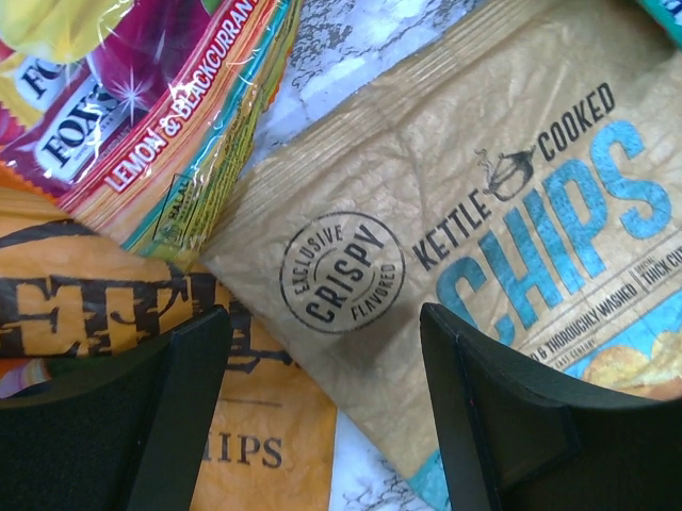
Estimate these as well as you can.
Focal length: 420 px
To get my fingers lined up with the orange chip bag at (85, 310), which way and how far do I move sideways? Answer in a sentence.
Lining my fingers up with the orange chip bag at (85, 310) takes a sideways move of 0.087 metres to the left.

